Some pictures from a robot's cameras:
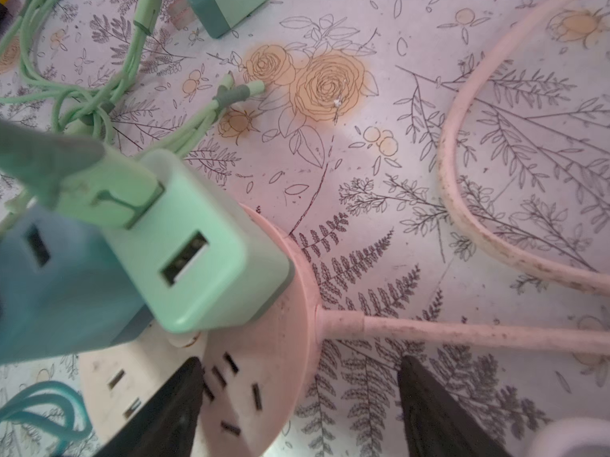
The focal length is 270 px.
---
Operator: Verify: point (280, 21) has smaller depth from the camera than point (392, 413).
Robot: no
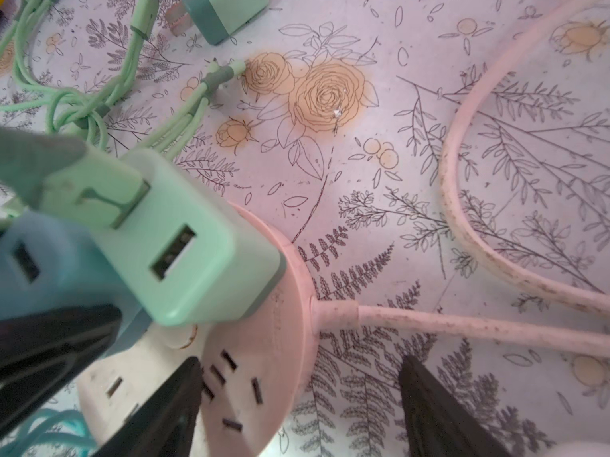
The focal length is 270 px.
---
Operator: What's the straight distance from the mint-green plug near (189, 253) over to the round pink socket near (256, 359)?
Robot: approximately 5 centimeters
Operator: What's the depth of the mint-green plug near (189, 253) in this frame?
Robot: approximately 7 centimeters
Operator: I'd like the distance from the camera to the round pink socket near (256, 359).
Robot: approximately 9 centimeters
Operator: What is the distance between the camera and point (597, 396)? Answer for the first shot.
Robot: approximately 10 centimeters
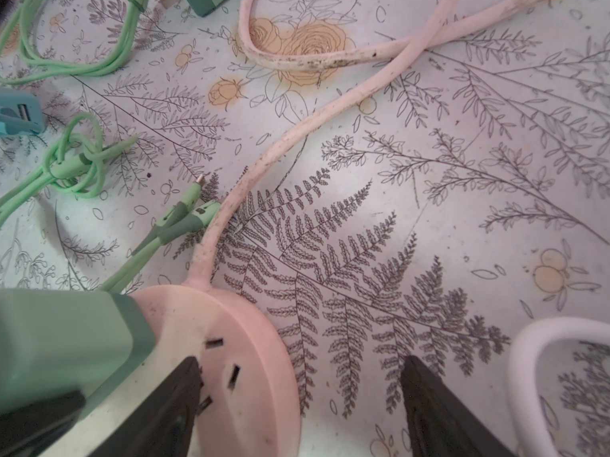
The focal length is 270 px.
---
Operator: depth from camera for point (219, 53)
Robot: approximately 17 centimeters
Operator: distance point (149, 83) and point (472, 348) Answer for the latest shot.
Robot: approximately 23 centimeters
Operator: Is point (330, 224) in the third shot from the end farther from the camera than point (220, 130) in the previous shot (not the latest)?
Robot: no
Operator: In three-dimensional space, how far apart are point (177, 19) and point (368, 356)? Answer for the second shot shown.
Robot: approximately 23 centimeters
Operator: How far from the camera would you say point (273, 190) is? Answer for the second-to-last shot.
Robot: approximately 14 centimeters
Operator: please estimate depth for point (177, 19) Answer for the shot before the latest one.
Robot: approximately 18 centimeters
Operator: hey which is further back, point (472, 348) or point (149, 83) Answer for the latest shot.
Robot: point (149, 83)
